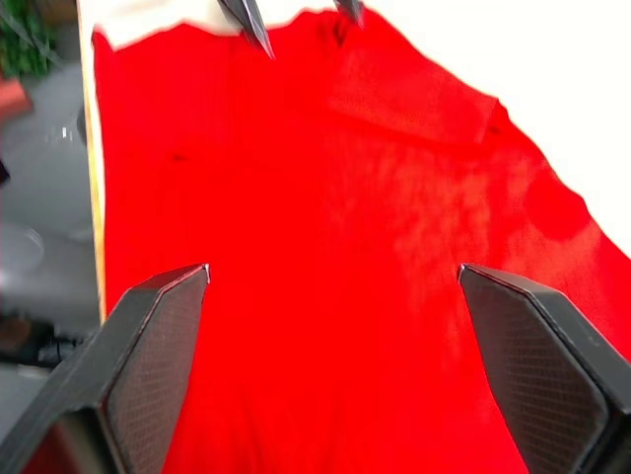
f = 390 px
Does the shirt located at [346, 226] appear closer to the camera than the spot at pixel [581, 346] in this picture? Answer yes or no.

no

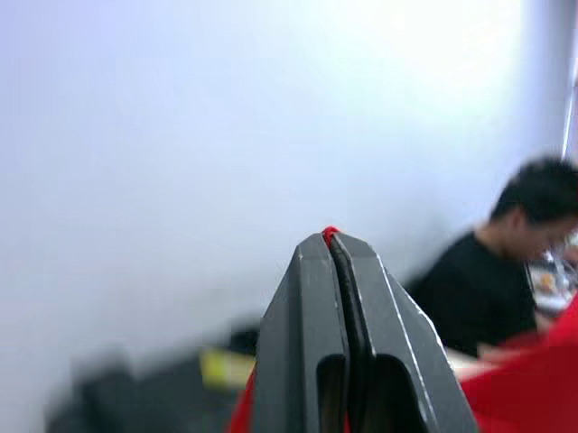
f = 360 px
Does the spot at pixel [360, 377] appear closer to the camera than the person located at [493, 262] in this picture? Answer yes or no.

yes

